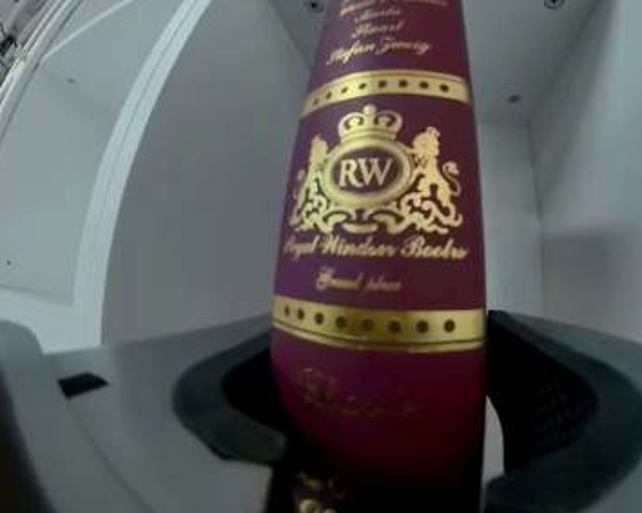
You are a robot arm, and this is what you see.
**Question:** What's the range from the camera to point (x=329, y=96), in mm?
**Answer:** 60 millimetres

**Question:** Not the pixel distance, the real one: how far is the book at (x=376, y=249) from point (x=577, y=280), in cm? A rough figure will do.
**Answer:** 23 centimetres

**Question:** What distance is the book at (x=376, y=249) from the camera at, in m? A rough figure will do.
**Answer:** 0.05 metres

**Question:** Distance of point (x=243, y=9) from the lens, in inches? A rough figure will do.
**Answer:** 6 inches

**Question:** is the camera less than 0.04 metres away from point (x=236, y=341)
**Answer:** No

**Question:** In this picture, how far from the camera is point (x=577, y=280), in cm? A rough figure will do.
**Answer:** 17 centimetres

